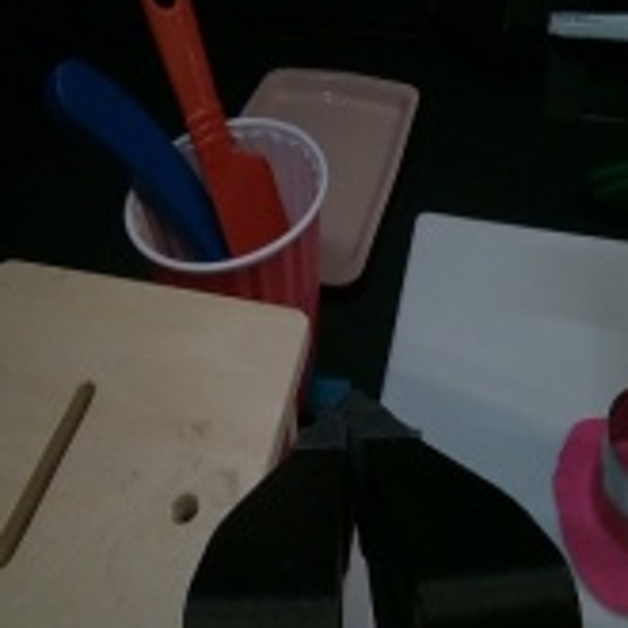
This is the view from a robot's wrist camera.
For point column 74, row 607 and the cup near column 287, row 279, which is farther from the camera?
The cup near column 287, row 279
